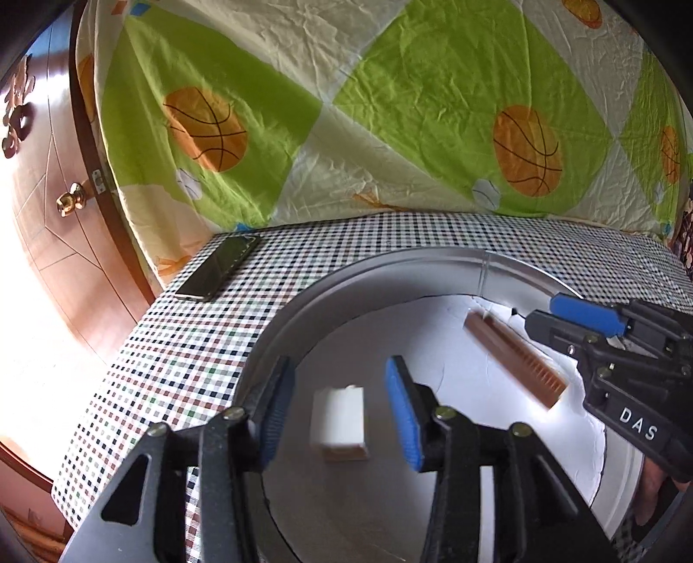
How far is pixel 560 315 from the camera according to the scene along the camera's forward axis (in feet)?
0.414

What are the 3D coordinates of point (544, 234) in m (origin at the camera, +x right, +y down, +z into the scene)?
(0.349, -0.106, 0.341)

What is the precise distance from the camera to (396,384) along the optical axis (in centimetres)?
9.8

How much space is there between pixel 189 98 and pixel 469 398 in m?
0.512

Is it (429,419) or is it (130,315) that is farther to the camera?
(130,315)

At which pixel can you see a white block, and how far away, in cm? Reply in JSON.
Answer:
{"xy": [339, 422], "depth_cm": 13.4}

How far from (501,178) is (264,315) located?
1.352 ft

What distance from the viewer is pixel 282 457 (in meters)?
0.149

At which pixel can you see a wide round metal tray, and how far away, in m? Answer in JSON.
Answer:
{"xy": [373, 273], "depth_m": 0.229}

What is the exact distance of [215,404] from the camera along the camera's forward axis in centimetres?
19.5

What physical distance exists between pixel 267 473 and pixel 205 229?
45.3 cm

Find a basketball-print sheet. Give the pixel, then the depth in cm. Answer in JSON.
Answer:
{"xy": [389, 108], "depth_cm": 29.7}

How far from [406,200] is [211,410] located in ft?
1.322

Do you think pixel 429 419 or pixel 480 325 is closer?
pixel 429 419

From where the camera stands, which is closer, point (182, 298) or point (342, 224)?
point (182, 298)

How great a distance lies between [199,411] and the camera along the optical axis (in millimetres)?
190

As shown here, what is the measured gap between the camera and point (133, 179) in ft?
1.136

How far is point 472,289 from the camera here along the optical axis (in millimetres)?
231

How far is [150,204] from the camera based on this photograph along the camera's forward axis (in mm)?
392

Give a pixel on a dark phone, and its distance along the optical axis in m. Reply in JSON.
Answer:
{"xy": [216, 269], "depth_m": 0.357}

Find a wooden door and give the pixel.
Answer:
[47, 208]

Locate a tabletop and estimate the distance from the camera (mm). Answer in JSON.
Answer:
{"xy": [347, 250], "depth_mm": 359}

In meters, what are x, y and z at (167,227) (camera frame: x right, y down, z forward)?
(-0.343, -0.139, 0.439)
